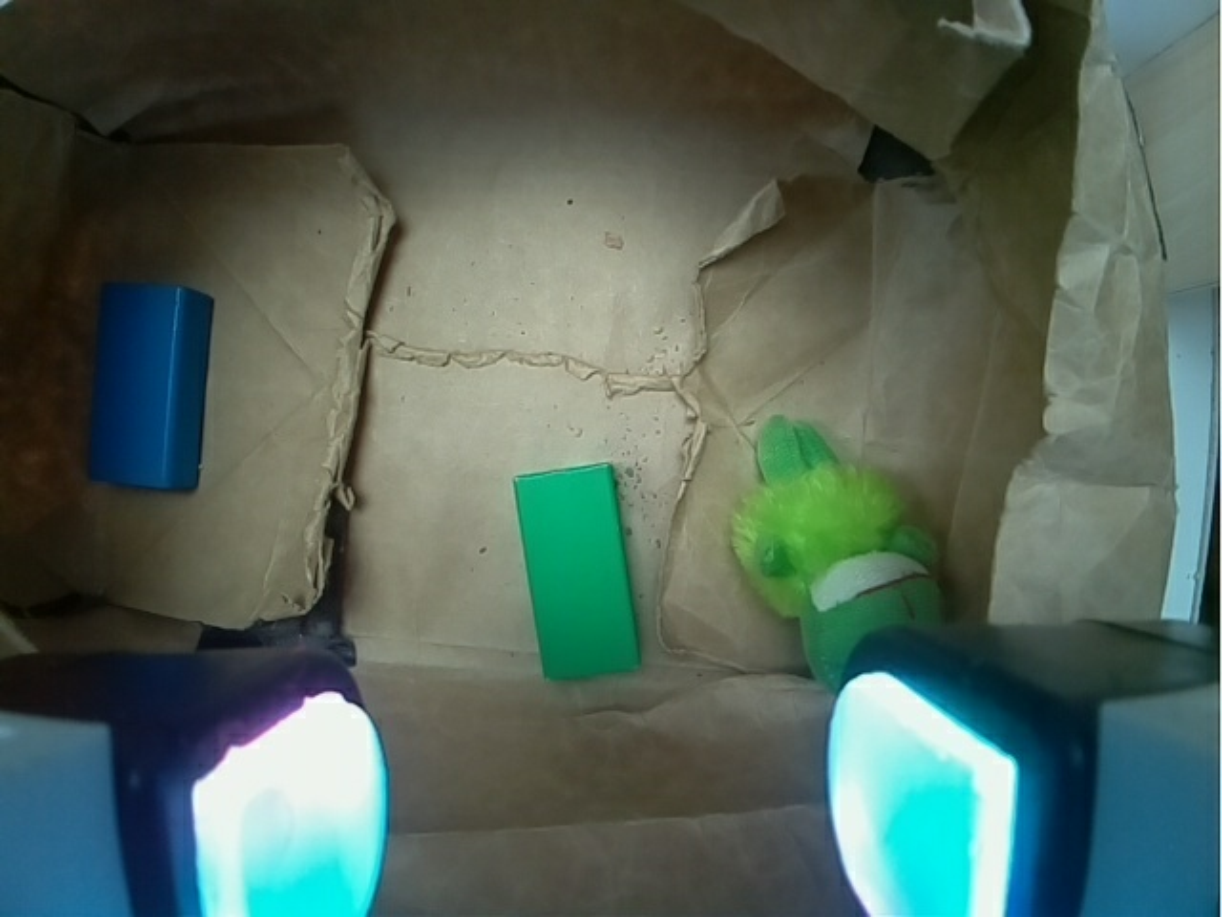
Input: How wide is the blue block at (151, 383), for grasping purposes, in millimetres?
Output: 35mm, roughly.
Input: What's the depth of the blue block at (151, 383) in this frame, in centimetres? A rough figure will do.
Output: It's roughly 19cm from the lens.
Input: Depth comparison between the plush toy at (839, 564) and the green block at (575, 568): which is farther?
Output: The green block is further away.
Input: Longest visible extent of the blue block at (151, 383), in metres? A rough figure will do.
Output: 0.06m, roughly.
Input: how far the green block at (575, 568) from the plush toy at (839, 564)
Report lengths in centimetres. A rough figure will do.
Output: approx 8cm
